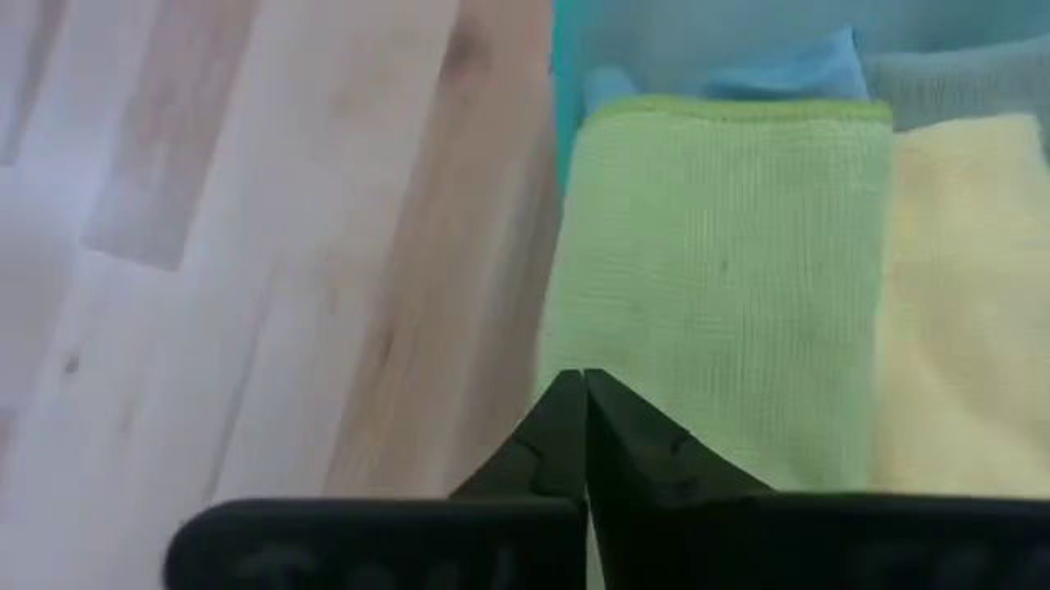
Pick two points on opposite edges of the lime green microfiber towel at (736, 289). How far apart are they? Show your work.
Actual size ≈ 7.9 cm
Edge pixels: (554, 275), (876, 300)
Size in pixels = sqrt((876 - 554)^2 + (300 - 275)^2) = 323 px
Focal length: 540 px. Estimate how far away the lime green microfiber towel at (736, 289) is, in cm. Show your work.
Depth = focal length * actual size / size in pixels = 540 * 7.9 / 323 = 13.2 cm
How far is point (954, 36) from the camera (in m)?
0.195
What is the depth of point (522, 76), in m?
0.219
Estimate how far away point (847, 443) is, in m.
0.123
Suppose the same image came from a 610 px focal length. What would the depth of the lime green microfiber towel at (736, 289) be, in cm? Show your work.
Depth = focal length * actual size / size in pixels = 610 * 7.9 / 323 = 14.9 cm
